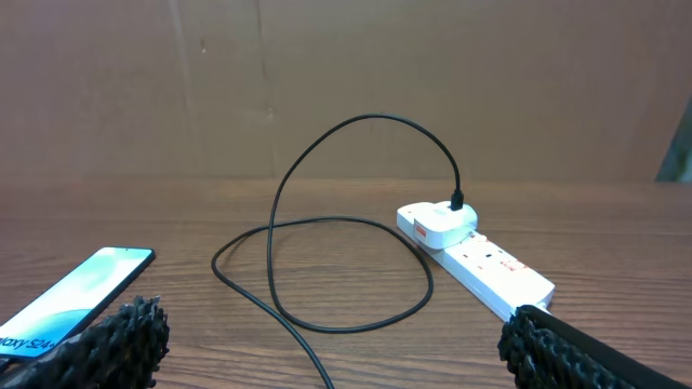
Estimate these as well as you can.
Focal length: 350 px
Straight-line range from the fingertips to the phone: 37.7 cm.
